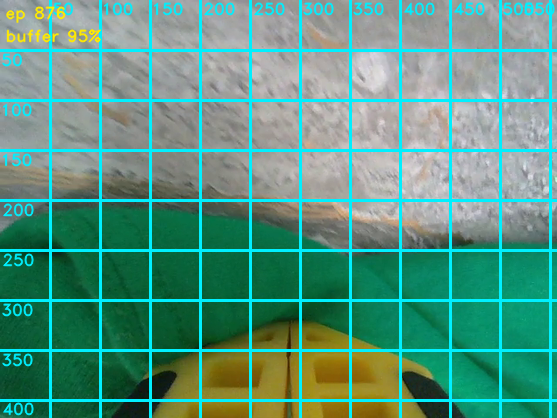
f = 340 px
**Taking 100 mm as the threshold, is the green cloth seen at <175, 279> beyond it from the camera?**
nope

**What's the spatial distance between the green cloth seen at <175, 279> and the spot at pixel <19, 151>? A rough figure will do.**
40 mm

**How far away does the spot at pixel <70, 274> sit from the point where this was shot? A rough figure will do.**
71 mm

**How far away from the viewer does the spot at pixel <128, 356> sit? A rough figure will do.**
69 mm

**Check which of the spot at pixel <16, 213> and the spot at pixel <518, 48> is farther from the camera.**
the spot at pixel <518, 48>

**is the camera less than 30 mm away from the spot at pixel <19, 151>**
nope

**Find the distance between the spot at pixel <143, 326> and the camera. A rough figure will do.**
70 mm

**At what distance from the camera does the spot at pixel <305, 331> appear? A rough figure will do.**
81 mm

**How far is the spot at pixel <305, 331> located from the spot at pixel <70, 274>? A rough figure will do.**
53 mm

